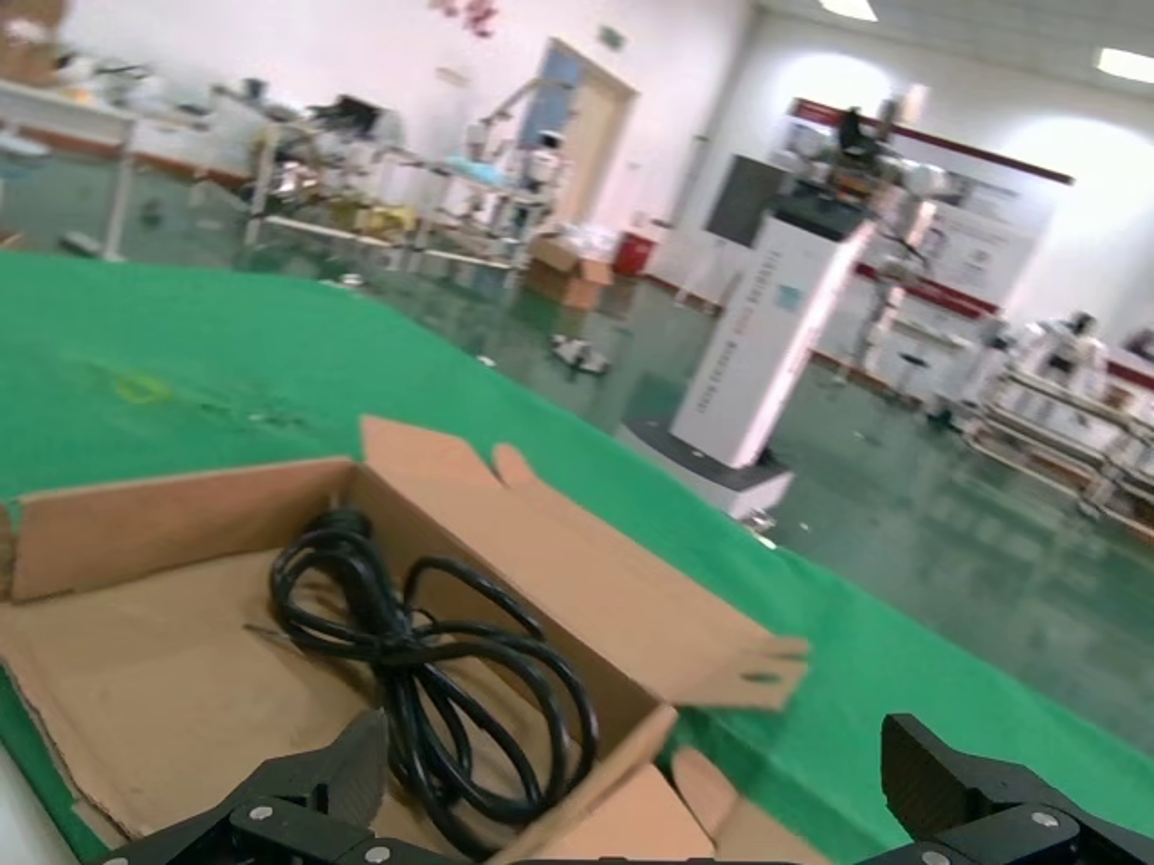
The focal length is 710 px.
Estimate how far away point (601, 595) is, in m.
0.445
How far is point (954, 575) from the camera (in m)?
3.189
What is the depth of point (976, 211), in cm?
577.2
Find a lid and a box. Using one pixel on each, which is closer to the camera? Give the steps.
Lid: at (671, 635), depth ≈ 43.6 cm
Box: at (574, 280), depth ≈ 553.2 cm
Depths: 43.6 < 553.2
Answer: lid
